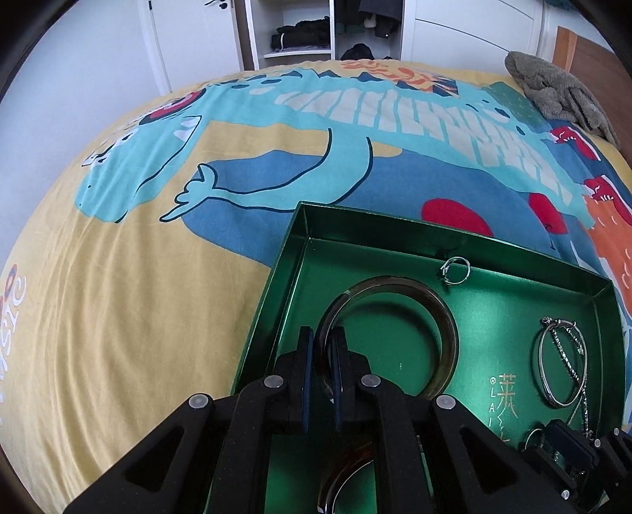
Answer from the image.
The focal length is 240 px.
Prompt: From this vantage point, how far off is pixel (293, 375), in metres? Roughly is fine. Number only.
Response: 0.08

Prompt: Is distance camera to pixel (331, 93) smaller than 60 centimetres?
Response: Yes.

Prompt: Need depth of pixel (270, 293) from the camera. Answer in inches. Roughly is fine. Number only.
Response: 4

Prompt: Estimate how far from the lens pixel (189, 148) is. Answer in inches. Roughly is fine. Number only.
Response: 10

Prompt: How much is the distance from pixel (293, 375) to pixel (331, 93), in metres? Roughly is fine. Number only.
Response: 0.40

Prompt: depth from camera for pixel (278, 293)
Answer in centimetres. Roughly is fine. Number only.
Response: 12

